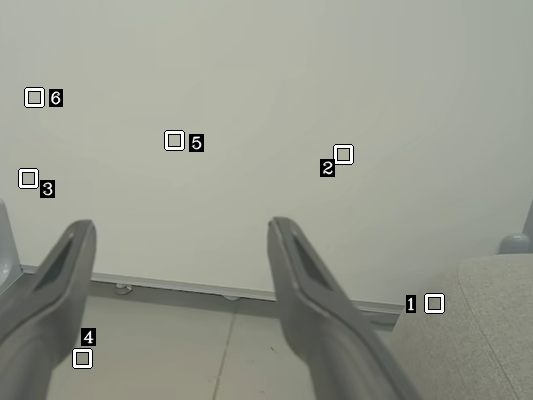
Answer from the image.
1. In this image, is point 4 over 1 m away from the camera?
nope
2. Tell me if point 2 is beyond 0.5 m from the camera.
yep
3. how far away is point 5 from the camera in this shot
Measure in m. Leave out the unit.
0.711
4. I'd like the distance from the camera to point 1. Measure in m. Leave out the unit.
0.469
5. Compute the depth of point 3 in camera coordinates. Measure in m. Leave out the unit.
0.752
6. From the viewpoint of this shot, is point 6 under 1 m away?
yep
